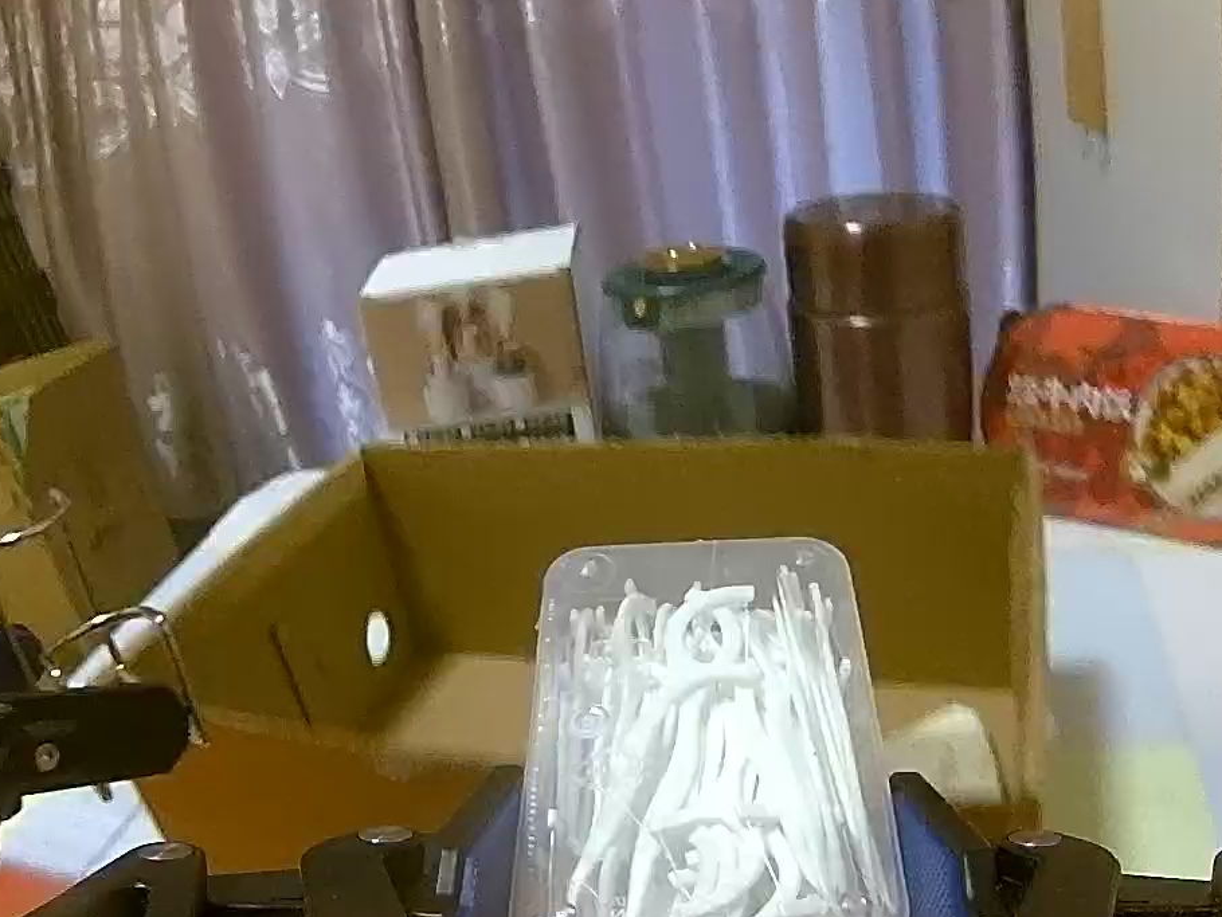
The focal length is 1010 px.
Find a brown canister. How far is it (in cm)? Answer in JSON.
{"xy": [870, 262], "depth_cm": 54.7}
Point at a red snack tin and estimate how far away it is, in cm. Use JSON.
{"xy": [1154, 426], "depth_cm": 54.7}
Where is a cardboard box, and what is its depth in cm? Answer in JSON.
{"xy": [35, 426], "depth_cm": 100.6}
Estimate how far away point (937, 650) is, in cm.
46.0
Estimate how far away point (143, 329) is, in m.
1.645
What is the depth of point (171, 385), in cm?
170.0
